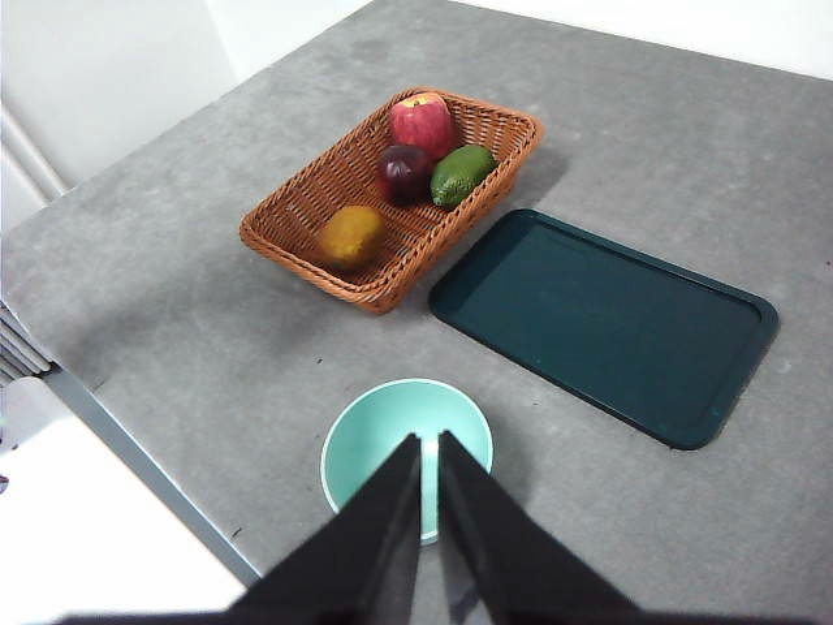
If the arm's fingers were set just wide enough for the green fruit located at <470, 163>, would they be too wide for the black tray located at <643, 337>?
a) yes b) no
b
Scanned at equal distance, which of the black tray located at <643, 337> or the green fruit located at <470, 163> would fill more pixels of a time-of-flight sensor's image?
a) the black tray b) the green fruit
a
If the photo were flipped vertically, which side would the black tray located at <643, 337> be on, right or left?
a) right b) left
a
